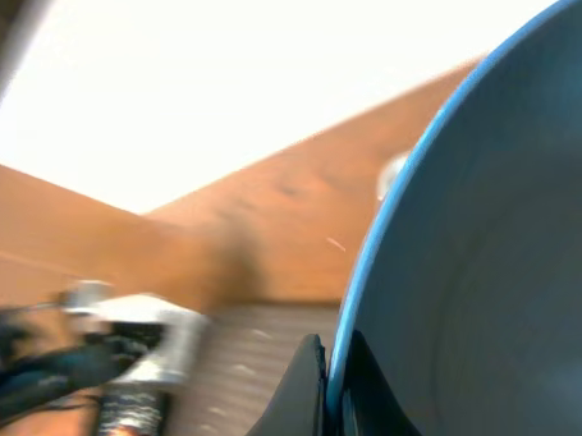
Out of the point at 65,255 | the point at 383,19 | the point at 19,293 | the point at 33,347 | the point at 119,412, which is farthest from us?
the point at 65,255

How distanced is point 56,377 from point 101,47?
44.1cm

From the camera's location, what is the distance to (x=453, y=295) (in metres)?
0.120

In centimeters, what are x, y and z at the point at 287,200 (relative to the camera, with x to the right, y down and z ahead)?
(-0.5, -2.9, 66.8)

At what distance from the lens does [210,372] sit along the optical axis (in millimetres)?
646

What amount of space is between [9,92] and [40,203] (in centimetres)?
38.8

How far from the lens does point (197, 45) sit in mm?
553

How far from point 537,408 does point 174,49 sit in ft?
1.911

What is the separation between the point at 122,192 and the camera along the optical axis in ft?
3.649

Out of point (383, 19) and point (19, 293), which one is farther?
point (19, 293)

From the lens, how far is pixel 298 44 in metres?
0.511

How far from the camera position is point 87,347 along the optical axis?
506 millimetres

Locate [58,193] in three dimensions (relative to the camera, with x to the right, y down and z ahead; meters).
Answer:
(-0.612, -0.064, 1.136)

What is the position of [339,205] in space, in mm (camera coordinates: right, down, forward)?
(68, -18, 566)

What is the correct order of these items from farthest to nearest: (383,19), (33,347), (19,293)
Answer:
(19,293) → (33,347) → (383,19)

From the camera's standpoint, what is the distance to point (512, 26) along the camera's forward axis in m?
0.418

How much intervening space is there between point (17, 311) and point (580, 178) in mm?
561

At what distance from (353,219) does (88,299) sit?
1.145 ft

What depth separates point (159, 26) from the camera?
1.771ft

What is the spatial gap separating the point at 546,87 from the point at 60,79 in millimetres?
766

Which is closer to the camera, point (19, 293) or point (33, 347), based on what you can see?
point (33, 347)

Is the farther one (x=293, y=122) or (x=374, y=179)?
(x=293, y=122)

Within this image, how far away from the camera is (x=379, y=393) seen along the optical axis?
0.211 feet
